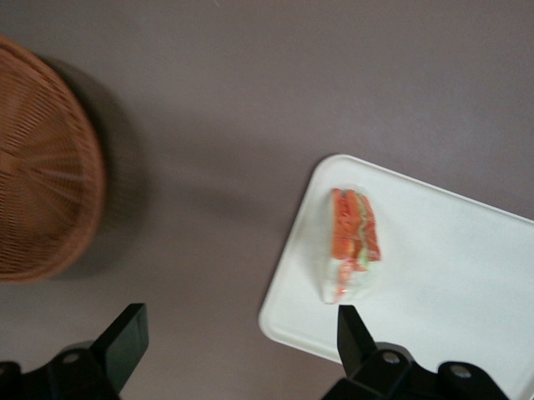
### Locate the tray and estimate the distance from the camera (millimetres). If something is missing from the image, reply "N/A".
x=466, y=275, 399 mm

